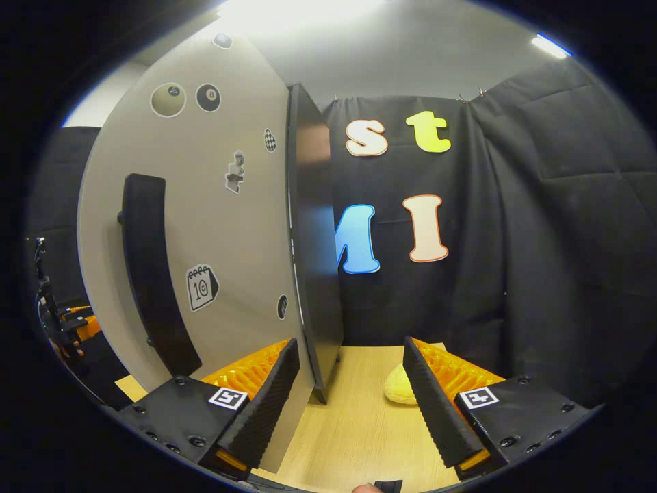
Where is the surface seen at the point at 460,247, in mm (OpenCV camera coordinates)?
(501, -7, 758)

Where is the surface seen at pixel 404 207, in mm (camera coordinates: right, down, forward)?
(286, -175, 810)

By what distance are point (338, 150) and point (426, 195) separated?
409 mm

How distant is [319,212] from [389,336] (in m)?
0.673

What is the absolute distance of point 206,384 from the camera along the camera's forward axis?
69mm

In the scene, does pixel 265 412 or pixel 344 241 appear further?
pixel 344 241

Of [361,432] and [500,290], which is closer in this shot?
[361,432]

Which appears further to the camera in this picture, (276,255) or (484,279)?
(484,279)

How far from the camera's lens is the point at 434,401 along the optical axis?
68mm

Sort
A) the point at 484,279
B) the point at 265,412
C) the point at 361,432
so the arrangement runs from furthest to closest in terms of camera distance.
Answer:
the point at 484,279, the point at 361,432, the point at 265,412

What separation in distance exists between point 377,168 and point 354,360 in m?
0.815

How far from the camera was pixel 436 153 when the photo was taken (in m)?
0.773

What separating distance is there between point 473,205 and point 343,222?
514 mm

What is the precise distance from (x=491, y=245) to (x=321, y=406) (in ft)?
2.767

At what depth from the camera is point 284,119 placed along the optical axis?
1.144 ft

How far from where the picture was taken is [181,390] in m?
0.059

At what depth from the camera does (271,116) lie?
301mm

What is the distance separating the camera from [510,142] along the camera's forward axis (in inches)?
21.34

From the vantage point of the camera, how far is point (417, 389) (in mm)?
92

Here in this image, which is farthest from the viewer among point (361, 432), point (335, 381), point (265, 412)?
point (335, 381)

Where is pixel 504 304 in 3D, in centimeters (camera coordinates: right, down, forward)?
(69.6, 24.1, 66.4)

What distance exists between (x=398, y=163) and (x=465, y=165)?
27.8 centimetres

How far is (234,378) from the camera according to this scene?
85 mm
